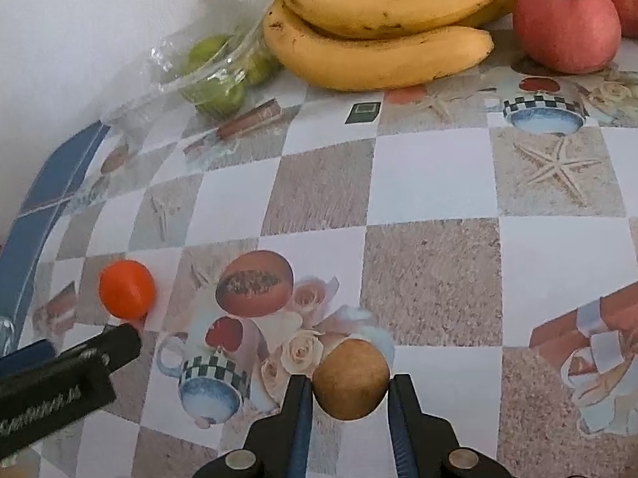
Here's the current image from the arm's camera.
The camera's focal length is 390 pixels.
(1) is the small round brown fruit near (352, 378) over 2 in wide
True or false?
Solution: False.
